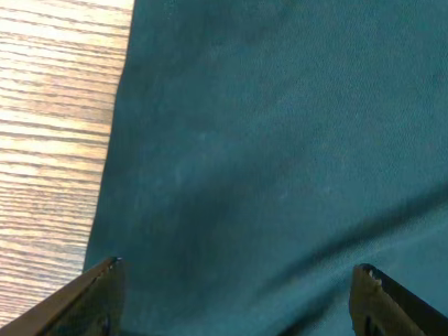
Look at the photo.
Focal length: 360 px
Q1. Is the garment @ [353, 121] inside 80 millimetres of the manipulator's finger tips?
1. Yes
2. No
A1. 2. No

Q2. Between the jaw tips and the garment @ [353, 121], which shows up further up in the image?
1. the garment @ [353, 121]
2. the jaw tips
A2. 1. the garment @ [353, 121]

